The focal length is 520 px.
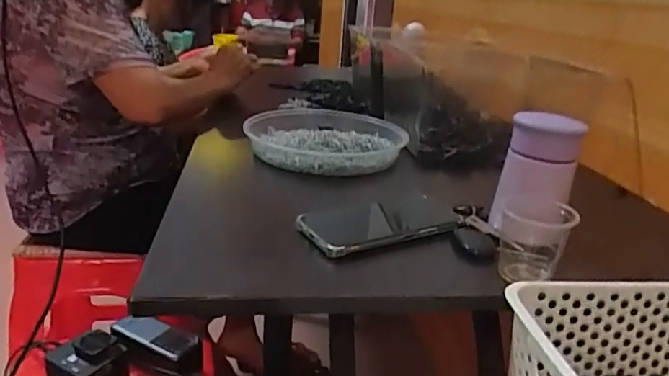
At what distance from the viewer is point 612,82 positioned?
756 mm

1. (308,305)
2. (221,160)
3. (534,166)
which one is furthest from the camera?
(221,160)

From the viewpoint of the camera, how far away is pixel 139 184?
958mm

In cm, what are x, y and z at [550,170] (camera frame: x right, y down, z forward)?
(20.0, -1.6, 48.5)

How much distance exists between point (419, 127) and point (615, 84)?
28.4 cm

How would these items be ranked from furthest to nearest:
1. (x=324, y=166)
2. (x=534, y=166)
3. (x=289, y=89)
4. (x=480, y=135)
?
(x=289, y=89)
(x=480, y=135)
(x=324, y=166)
(x=534, y=166)

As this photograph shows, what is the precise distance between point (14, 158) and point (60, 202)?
0.124m

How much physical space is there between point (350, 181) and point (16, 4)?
0.698m

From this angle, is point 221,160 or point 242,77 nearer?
point 221,160

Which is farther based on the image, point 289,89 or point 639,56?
point 289,89

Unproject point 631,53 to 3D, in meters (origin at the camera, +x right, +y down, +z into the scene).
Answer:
(0.413, -0.187, 0.730)

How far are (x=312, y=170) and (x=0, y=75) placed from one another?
2.137ft

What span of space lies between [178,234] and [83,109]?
389 millimetres

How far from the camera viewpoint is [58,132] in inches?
36.81

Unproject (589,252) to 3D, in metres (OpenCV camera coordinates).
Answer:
(0.341, 0.086, 0.702)

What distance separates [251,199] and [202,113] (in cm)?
38.7

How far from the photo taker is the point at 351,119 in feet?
2.800

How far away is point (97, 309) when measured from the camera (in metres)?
1.331

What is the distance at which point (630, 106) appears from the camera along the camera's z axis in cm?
74.8

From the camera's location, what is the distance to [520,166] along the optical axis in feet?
1.704

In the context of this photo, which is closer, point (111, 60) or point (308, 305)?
point (308, 305)

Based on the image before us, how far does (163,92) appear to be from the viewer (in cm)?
87.4

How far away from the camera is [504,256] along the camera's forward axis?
49.4cm
